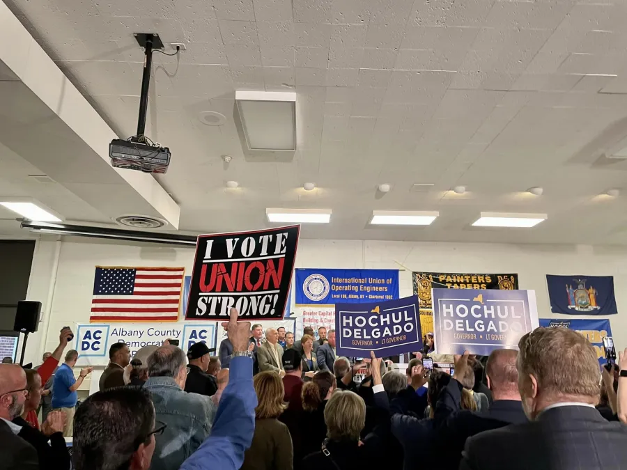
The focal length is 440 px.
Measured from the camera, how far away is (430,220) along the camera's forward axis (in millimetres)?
7801

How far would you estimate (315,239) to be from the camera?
962 centimetres

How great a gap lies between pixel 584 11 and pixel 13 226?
9.58 metres

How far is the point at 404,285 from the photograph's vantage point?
9.43 m

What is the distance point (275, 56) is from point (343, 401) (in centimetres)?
272

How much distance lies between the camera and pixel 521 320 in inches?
129

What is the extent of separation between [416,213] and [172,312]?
5.27m

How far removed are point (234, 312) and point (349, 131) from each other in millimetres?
3342

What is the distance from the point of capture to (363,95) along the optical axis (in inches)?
164

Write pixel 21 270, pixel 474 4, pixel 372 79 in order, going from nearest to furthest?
pixel 474 4 < pixel 372 79 < pixel 21 270

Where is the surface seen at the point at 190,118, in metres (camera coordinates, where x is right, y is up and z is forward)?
(-1.30, 1.23, 4.65)

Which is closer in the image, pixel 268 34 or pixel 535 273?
pixel 268 34

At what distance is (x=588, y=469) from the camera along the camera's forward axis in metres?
1.17

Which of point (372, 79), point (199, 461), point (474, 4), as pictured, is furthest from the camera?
point (372, 79)

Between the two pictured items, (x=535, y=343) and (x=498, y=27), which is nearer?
(x=535, y=343)

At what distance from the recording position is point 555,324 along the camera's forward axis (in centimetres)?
911

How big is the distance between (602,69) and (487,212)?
412 cm

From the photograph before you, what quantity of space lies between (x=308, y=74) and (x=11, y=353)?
8.40 m

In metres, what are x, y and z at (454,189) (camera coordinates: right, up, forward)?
(2.11, 0.68, 6.56)

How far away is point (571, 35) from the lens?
3.32 metres

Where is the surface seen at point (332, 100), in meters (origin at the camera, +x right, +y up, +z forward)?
(0.19, 1.30, 4.26)

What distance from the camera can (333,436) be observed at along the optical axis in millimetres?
2439

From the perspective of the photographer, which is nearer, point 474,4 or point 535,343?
point 535,343
